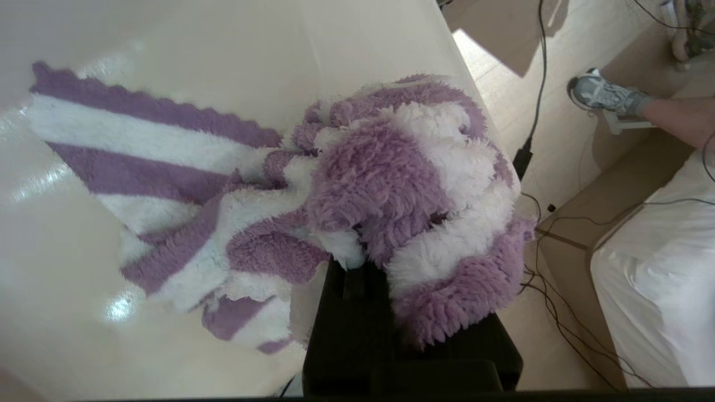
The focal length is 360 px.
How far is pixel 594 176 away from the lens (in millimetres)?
1400

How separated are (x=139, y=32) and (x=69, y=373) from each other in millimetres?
230

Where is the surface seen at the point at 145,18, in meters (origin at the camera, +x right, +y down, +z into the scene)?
(-0.128, -0.110, 0.212)

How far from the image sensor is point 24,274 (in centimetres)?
22.4

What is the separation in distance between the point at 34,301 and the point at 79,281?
0.094 ft

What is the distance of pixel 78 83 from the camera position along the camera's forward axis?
0.687ft

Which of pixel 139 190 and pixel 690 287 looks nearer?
pixel 139 190

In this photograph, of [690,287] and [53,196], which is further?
[690,287]

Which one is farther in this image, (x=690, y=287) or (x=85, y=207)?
(x=690, y=287)

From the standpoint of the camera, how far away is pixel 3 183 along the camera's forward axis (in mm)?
211

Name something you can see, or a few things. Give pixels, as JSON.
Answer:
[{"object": "towel", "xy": [386, 185]}]

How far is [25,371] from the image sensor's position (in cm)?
23.5

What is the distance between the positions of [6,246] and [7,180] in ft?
0.135

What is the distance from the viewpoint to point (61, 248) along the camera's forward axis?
8.88 inches

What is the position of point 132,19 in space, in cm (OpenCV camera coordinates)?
(-13.5, -10.8, 21.1)

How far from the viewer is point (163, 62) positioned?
219 mm

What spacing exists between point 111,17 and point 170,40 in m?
0.032

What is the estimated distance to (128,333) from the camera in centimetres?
24.7
